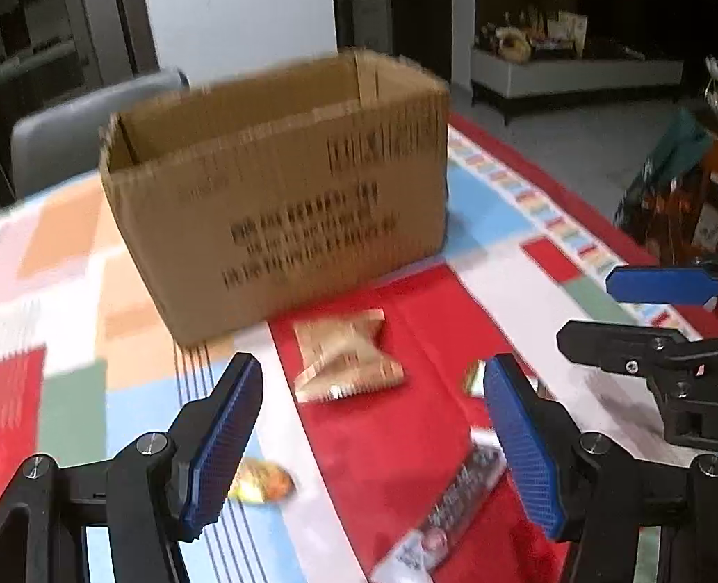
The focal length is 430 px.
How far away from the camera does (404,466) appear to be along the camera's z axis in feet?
0.787

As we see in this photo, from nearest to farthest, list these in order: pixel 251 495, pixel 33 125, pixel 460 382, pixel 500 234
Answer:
1. pixel 251 495
2. pixel 460 382
3. pixel 500 234
4. pixel 33 125

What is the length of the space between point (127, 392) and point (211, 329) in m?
0.086

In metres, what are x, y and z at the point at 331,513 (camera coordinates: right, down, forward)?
(-0.016, 0.128, 0.222)

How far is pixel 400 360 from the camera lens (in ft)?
0.970

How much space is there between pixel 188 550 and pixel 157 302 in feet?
0.534

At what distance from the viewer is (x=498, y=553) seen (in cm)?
19.5

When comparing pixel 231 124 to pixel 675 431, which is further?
pixel 231 124

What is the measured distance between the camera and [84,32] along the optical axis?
1092 mm

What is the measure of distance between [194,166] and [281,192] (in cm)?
5.8

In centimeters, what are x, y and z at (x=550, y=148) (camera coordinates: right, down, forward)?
(99.6, -72.7, 196.7)

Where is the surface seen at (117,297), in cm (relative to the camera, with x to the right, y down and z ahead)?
(-23.0, 1.0, 36.2)

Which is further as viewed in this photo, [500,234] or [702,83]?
[702,83]

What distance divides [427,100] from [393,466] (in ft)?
0.760

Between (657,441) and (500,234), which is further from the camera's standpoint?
(500,234)

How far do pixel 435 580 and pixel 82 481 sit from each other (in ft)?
0.628

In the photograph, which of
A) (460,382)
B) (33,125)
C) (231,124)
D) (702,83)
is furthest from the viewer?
(702,83)

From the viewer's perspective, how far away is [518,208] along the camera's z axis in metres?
0.411

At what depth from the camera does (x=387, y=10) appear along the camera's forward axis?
2.945 m

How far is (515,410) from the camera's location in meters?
0.094

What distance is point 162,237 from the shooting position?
0.239 m

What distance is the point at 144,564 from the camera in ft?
0.166

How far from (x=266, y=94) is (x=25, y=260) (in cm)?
37.3
